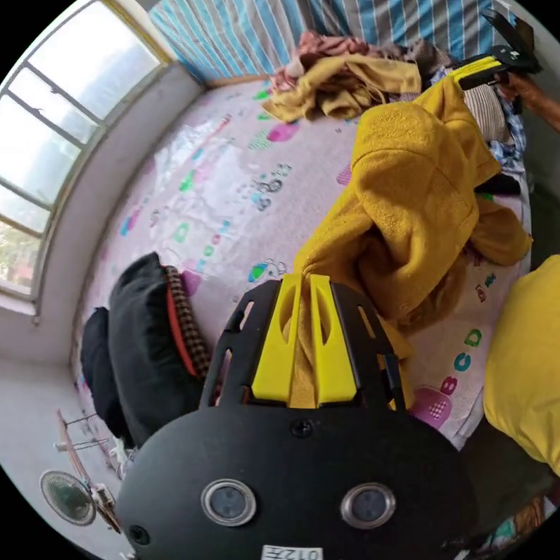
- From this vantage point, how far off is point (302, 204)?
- 23 inches, roughly.
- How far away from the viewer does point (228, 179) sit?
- I'd say 29 inches.
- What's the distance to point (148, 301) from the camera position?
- Approximately 18 inches.
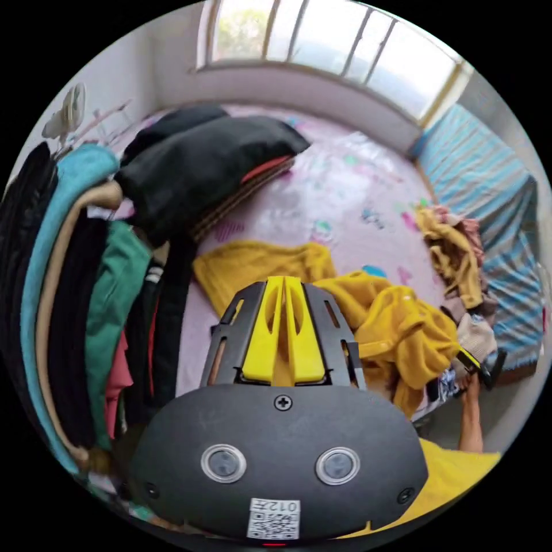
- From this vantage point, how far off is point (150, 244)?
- 12 inches, roughly.
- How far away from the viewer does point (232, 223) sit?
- I'd say 20 inches.
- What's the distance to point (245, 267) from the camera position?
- Approximately 18 inches.
